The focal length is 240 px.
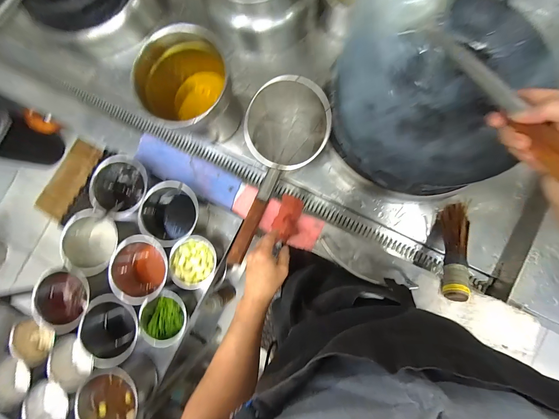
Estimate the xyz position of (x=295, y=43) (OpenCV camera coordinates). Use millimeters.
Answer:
(54, -549, 806)

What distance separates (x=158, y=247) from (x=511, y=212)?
0.915 metres

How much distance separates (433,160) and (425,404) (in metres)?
0.472

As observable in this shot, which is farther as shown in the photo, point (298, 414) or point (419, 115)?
point (419, 115)

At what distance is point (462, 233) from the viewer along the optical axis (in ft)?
2.023

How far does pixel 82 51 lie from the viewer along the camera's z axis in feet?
2.983

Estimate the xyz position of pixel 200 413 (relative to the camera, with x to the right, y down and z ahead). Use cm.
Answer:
(-11.1, 28.5, 34.0)

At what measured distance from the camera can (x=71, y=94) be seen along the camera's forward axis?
0.880 meters

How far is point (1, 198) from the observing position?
1.664 m

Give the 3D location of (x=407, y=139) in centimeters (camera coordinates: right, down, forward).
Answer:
(29.2, -16.1, 55.7)

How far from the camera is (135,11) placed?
0.865 meters

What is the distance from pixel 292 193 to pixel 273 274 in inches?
13.70

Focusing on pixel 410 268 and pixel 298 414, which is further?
pixel 410 268

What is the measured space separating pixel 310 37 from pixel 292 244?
69.6cm

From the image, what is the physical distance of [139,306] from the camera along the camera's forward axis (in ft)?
2.025

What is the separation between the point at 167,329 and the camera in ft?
2.094

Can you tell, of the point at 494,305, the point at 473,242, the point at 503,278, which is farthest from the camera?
the point at 473,242

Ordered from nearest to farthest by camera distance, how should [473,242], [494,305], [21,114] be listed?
1. [494,305]
2. [473,242]
3. [21,114]

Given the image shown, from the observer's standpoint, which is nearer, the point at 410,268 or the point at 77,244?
the point at 410,268

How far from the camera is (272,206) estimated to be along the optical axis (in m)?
0.658

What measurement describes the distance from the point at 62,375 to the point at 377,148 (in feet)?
3.190

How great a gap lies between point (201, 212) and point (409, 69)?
619 mm

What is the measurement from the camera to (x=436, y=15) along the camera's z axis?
1.516ft
